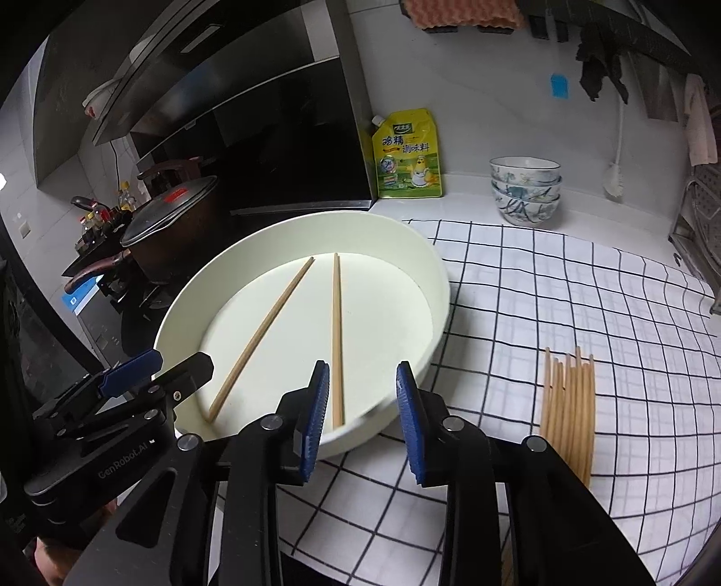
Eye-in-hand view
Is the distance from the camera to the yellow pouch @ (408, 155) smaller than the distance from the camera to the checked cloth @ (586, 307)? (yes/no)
no
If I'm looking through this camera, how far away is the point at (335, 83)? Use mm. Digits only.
350
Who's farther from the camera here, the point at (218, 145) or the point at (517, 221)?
point at (218, 145)
